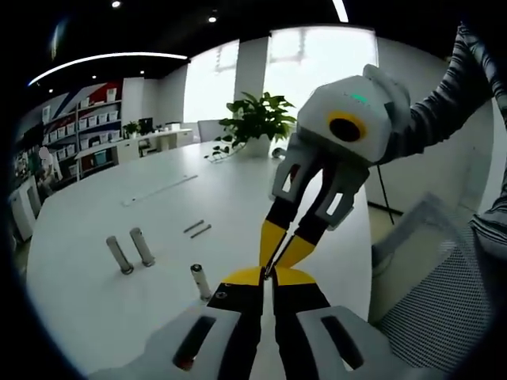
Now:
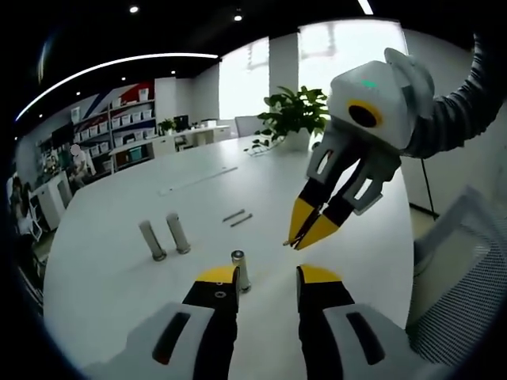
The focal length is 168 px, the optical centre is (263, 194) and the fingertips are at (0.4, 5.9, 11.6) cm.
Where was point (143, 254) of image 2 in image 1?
[112, 268]
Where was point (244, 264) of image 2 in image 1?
[204, 277]
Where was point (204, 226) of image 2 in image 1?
[167, 237]
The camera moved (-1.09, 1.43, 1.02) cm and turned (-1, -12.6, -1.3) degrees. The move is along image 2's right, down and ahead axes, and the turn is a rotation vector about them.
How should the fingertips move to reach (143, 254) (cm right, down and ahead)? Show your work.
In image 1: (112, 268)
Lens distortion: too large to triangulate
Depth by eye ~ 21.7 cm
Right of the camera ~ -20.3 cm
Down from the camera ~ 10.2 cm
Offset = (right, down, depth) - fingertips = (-20.3, 10.2, 21.7) - (0.4, 5.9, 11.6) = (-20.7, 4.3, 10.1) cm
Between the fingers? no
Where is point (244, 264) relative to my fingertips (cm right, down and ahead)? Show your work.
In image 1: (204, 277)
Lens distortion: too large to triangulate
Depth by eye ~ 16.2 cm
Right of the camera ~ -2.0 cm
Down from the camera ~ 7.3 cm
Offset = (right, down, depth) - fingertips = (-2.0, 7.3, 16.2) - (0.4, 5.9, 11.6) = (-2.4, 1.4, 4.6) cm
Between the fingers? no
